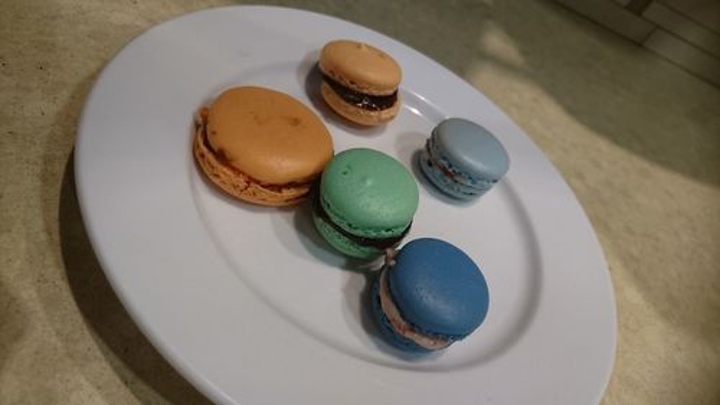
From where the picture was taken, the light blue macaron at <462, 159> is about 0.322 meters away.
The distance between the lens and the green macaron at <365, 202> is 0.279 meters.
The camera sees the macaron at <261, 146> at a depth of 0.281 meters.
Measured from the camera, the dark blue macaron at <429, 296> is 0.261 meters away.
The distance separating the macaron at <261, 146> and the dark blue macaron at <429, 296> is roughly 0.085 meters.
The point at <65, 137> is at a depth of 0.298 meters.
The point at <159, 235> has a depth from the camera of 0.256 meters.
